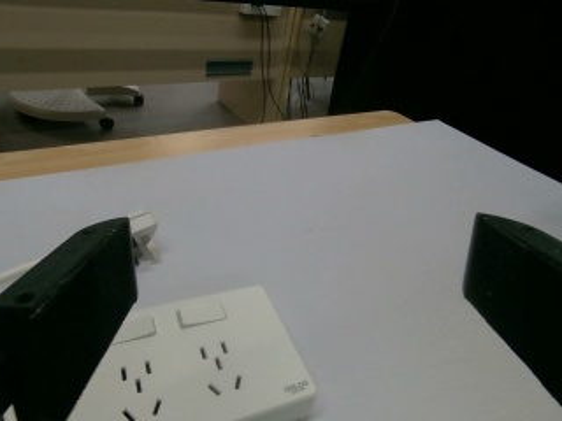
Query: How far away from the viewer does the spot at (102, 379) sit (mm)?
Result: 195 millimetres
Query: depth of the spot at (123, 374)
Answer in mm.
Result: 200 millimetres
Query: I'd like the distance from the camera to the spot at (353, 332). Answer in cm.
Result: 28.3 centimetres
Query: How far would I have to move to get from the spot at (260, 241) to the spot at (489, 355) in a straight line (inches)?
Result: 7.8 inches
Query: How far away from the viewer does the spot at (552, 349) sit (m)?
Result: 0.075 metres
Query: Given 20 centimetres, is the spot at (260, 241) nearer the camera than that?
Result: no
